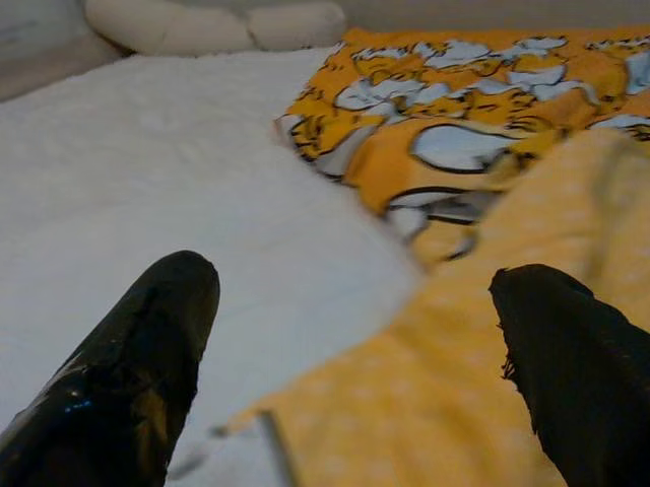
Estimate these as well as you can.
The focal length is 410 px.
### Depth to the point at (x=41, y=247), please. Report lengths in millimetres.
452 millimetres

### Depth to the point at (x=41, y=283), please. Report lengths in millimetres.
402 millimetres

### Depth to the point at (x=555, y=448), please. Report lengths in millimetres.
78 millimetres

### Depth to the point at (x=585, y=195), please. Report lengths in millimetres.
291 millimetres

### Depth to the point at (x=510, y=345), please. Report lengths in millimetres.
99 millimetres

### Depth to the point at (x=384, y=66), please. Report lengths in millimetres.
898 millimetres

